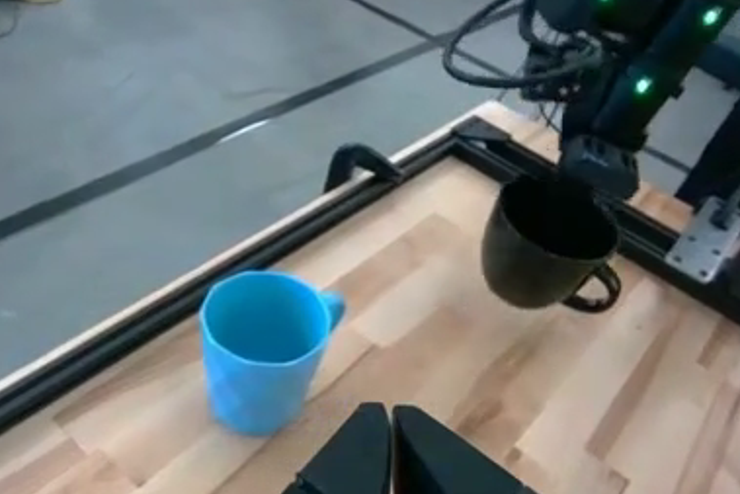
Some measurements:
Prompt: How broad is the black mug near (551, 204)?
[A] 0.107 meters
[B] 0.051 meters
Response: [A]

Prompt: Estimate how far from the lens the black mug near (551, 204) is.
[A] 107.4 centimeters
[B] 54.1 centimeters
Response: [B]

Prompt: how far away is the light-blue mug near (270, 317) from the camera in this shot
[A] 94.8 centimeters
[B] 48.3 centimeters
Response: [B]

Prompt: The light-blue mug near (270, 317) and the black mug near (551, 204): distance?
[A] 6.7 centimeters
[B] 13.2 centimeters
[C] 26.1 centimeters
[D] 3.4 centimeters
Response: [C]

